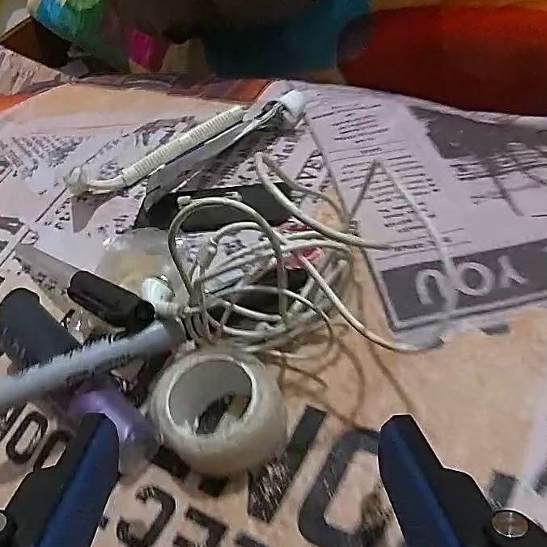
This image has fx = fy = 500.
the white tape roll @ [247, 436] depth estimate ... 138 millimeters
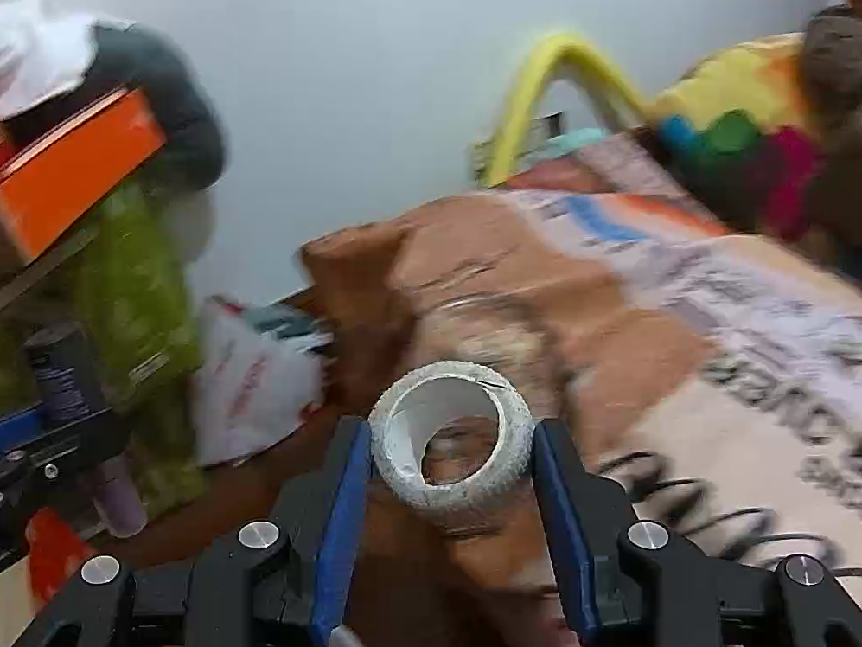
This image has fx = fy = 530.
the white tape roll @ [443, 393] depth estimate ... 126 millimeters
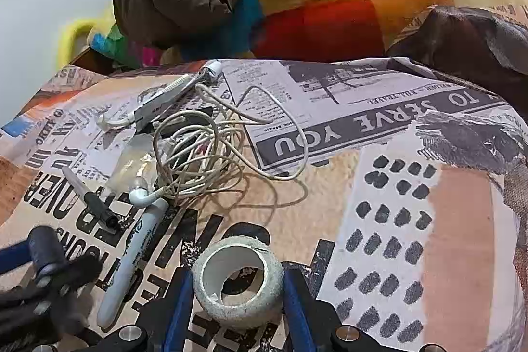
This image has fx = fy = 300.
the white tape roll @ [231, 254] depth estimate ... 124 millimeters
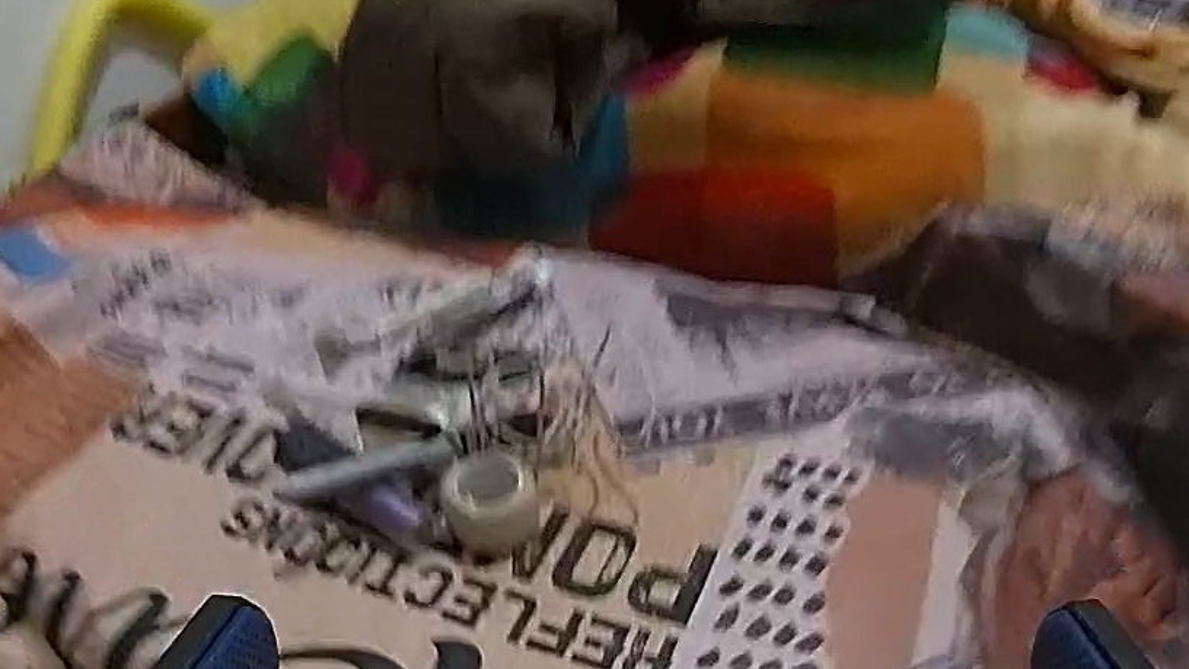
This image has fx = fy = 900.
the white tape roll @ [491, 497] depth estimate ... 371 millimeters
